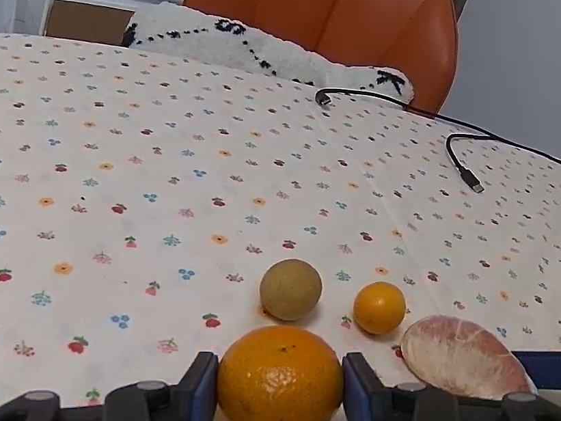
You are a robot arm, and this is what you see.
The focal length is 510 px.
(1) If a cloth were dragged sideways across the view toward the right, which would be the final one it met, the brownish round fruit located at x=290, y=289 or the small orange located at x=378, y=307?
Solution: The small orange
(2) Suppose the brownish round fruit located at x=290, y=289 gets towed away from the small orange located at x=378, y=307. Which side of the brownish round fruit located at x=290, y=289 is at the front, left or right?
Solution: Left
